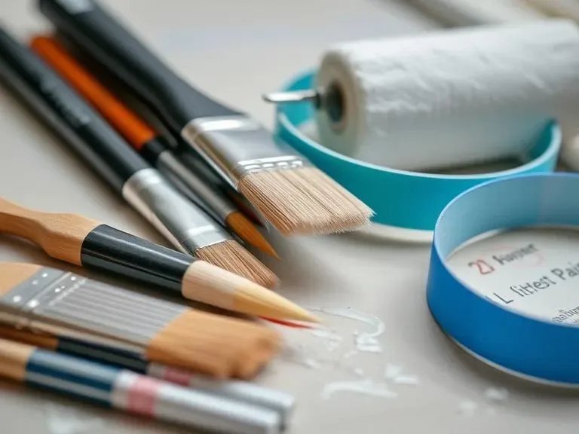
distance camera to the metal ferrule at (240,146)	17.7 inches
the blue painter's tape roll at (398,184) distance to camera	17.6 inches
closer to viewer the brush bristle at (304,202) vs the spot at pixel (510,137)	The brush bristle at (304,202)
closest between the spot at pixel (246,250) and the spot at pixel (114,41)	The spot at pixel (246,250)
depth to the paint brush at (148,142)	18.7 inches
camera depth of the spot at pixel (427,373)	15.4 inches
est. distance the blue painter's tape roll at (398,184) to the metal ferrule at (240,146)	2.2 inches
